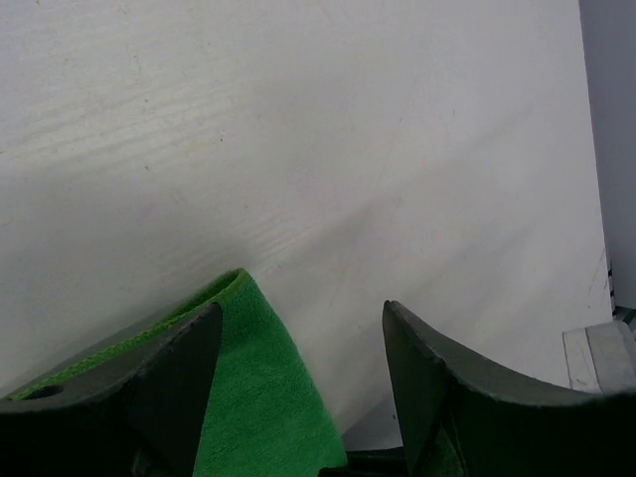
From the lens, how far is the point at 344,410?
237 millimetres

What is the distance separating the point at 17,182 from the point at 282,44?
0.421ft

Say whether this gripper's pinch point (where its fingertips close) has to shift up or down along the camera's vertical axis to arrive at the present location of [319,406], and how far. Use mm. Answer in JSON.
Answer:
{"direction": "down", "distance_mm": 65}

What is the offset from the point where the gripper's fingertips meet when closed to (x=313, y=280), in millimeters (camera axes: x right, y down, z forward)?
(2, -3, 66)

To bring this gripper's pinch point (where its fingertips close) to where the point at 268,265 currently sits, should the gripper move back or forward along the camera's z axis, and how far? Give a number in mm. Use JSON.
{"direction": "forward", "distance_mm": 51}

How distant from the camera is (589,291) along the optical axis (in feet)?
1.30

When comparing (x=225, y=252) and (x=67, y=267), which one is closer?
(x=67, y=267)

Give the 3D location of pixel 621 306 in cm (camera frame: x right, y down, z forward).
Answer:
(37.3, 8.1, 48.1)

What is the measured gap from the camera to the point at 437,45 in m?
0.24

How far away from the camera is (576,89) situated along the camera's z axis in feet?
1.10

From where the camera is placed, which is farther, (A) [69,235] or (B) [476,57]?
(B) [476,57]

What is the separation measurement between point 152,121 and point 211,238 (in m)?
0.06

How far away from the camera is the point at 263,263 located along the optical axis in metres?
0.20

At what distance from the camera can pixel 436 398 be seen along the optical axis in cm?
8.4

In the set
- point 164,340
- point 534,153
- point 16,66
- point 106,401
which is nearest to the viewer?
point 106,401

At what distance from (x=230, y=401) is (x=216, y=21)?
174 mm

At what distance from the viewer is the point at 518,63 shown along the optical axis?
0.946 ft

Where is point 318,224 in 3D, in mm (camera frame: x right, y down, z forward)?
(-3, -10, 212)

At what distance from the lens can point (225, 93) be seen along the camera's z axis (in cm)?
17.7

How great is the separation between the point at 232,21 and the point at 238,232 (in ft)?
0.32

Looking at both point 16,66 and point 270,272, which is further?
point 270,272

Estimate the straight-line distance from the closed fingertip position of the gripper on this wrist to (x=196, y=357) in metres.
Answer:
0.05

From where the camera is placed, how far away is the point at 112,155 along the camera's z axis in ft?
0.51

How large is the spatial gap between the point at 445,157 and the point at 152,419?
0.759 ft

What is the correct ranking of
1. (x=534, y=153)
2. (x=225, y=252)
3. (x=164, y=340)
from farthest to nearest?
1. (x=534, y=153)
2. (x=225, y=252)
3. (x=164, y=340)

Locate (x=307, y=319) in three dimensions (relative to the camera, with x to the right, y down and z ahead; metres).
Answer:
(-0.009, 0.043, 0.215)

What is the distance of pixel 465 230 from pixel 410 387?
0.20 metres
